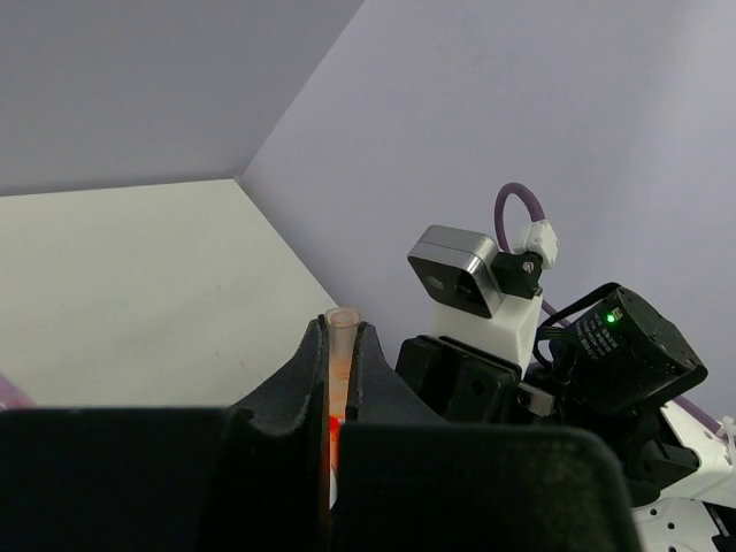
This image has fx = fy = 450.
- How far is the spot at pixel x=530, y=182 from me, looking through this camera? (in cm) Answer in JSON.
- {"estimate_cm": 69.5}
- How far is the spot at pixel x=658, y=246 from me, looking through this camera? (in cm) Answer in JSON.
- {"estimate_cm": 64.2}
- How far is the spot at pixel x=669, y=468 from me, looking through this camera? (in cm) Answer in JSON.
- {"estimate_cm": 28.8}
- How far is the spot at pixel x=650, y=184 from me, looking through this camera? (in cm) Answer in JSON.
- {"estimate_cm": 62.7}
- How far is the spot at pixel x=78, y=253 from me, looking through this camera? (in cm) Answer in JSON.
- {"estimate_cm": 55.4}
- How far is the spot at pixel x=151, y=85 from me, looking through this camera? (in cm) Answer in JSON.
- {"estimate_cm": 56.6}
